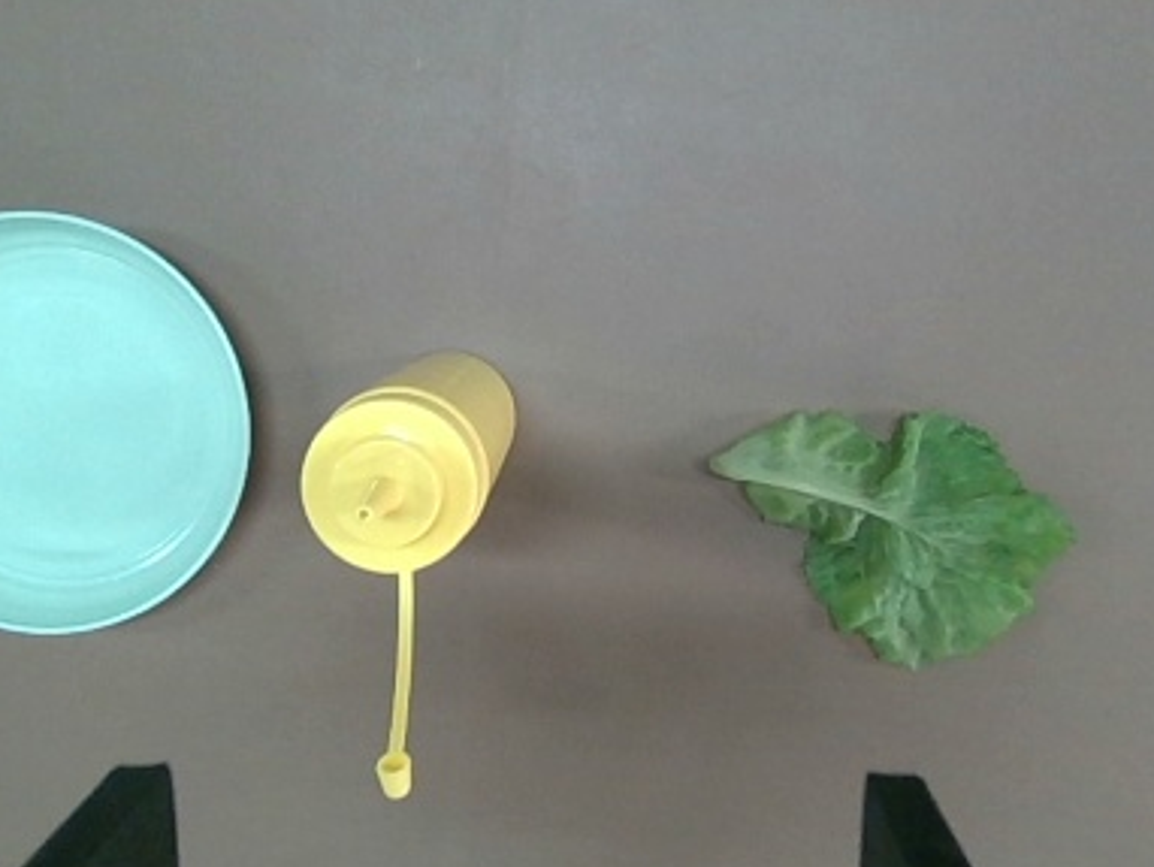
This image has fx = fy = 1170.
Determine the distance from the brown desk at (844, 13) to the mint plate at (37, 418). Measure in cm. 42.7 centimeters.
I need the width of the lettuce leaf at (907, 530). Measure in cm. 11.3 centimeters.
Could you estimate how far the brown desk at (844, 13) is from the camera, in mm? 542 millimeters.
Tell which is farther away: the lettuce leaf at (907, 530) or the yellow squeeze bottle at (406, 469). The lettuce leaf.
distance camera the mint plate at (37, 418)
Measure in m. 0.557 meters.
